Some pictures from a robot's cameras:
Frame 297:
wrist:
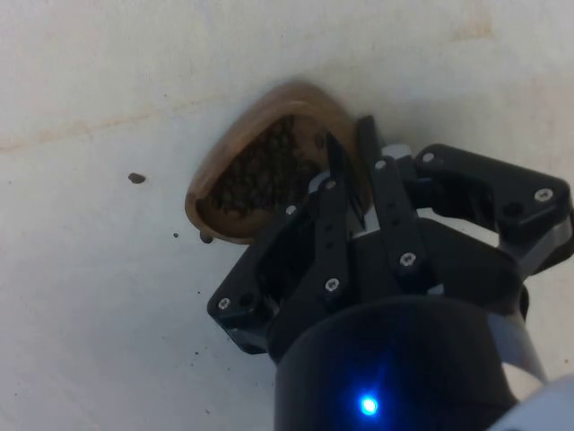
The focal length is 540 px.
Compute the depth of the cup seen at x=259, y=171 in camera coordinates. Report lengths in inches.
about 10.8 inches
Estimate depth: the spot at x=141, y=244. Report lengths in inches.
about 13.0 inches
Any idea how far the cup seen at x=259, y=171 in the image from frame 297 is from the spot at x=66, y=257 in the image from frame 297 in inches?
about 6.0 inches
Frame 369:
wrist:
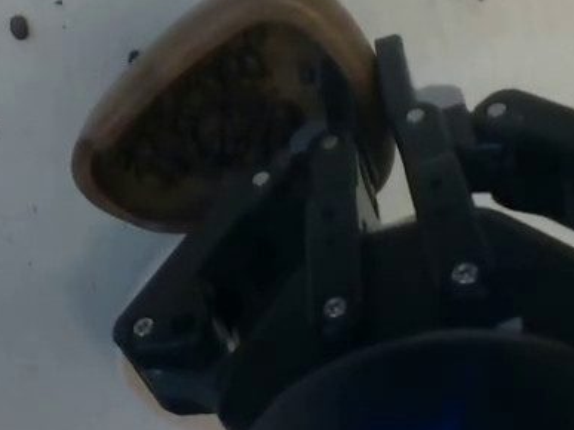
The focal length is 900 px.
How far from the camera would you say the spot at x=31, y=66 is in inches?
about 14.8 inches
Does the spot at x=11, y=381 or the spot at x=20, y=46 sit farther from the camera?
the spot at x=11, y=381
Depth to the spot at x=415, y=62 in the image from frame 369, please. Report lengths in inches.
about 15.4 inches
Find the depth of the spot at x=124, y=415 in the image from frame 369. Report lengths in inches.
about 19.8 inches
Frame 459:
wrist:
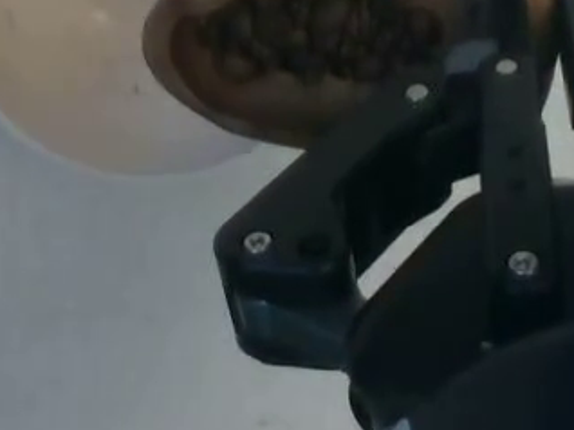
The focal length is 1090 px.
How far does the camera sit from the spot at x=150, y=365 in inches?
about 19.6 inches
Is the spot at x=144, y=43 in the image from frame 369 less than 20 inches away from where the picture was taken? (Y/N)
Y
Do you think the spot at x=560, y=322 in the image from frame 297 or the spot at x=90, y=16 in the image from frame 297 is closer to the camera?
the spot at x=90, y=16 in the image from frame 297
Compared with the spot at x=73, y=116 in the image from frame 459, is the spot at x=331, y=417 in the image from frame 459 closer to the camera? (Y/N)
N
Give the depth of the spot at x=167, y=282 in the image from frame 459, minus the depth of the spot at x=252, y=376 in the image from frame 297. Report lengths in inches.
3.2 inches
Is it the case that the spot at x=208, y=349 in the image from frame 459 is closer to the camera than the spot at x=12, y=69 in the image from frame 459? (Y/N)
N
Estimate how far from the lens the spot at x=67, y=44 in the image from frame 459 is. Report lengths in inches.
about 15.4 inches
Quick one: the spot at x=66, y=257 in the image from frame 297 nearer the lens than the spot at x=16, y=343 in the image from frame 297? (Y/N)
Y
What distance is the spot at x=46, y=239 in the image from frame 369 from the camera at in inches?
about 16.8 inches
